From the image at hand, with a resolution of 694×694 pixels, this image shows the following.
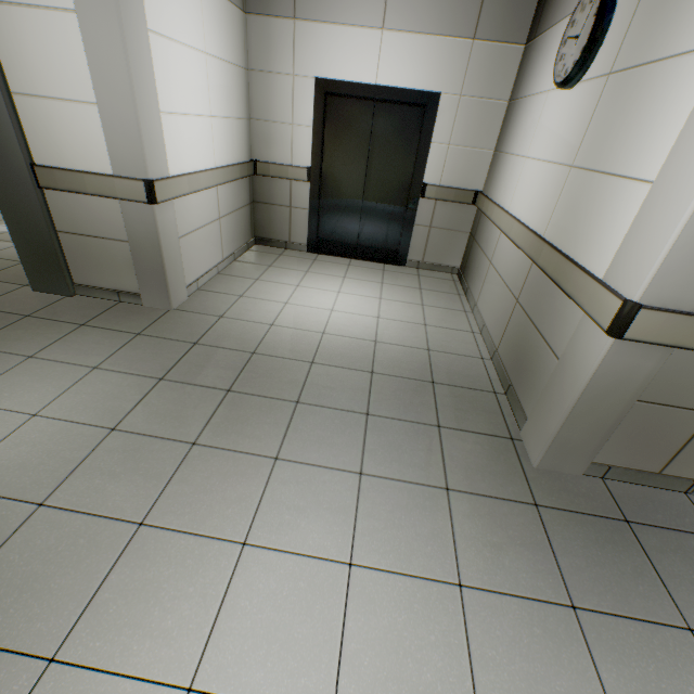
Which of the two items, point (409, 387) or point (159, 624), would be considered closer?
point (159, 624)

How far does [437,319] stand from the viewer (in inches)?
150

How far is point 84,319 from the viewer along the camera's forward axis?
305 cm

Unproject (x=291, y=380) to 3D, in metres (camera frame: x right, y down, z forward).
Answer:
(-0.43, 0.25, 2.66)

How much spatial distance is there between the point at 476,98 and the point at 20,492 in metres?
5.32

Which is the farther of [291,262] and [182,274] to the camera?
[291,262]

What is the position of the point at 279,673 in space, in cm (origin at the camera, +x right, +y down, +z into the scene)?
(-24, 118, 125)

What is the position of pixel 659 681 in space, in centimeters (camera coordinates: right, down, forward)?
(122, 130, 135)

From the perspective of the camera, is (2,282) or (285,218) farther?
(285,218)

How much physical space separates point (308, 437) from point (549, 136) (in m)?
3.00

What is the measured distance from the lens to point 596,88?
220 cm

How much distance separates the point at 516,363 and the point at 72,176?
3827mm

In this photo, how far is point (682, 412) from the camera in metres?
1.87

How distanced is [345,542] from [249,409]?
1073 mm

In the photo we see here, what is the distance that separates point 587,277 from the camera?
1.90m

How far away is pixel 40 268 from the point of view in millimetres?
3225

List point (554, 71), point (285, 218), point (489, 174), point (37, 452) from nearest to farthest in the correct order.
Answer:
point (37, 452)
point (554, 71)
point (489, 174)
point (285, 218)

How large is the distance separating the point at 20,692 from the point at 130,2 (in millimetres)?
3608

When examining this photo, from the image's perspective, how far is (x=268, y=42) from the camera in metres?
4.03

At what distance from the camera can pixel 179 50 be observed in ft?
9.47

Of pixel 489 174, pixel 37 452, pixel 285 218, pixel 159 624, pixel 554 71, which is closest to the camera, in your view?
pixel 159 624

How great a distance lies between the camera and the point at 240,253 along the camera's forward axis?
4.77m

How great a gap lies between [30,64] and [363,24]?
10.5ft
